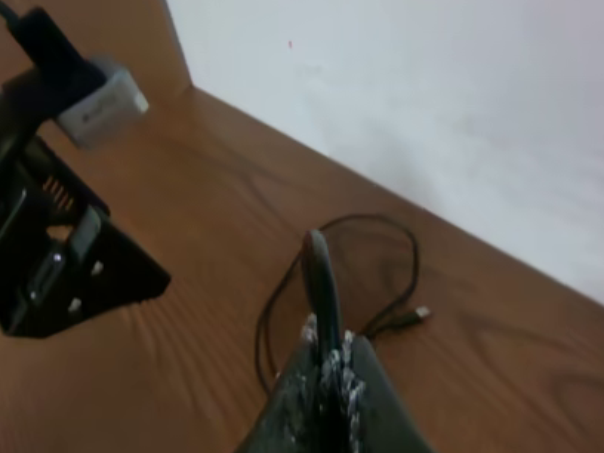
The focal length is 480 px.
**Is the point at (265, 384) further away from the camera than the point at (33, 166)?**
yes

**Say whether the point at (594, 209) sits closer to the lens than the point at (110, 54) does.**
yes

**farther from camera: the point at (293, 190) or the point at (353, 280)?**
the point at (293, 190)

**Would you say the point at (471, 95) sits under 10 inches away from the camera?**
no

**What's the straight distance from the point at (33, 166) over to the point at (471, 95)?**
14.7 inches

